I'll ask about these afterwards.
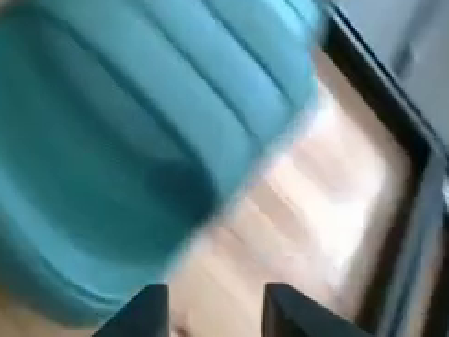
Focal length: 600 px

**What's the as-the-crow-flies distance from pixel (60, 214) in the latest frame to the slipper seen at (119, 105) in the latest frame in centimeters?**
3.7 centimetres

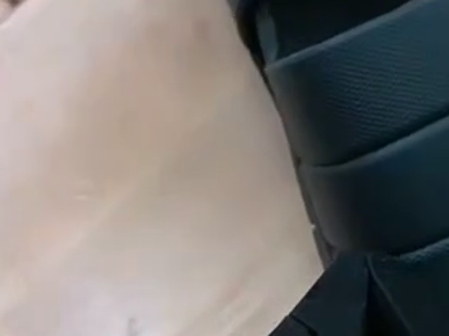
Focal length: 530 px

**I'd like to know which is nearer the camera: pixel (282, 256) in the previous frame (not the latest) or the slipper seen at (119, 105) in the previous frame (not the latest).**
The slipper seen at (119, 105) in the previous frame (not the latest)

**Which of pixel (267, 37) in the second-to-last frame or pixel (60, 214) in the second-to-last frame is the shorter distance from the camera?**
Pixel (60, 214) in the second-to-last frame

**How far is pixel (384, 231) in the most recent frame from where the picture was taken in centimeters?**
11.7 centimetres

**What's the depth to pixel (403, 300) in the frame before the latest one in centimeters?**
36.1 centimetres

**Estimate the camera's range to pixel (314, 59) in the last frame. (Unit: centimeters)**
11.8 centimetres

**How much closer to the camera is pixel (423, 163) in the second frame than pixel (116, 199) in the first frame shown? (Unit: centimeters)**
7.3 centimetres

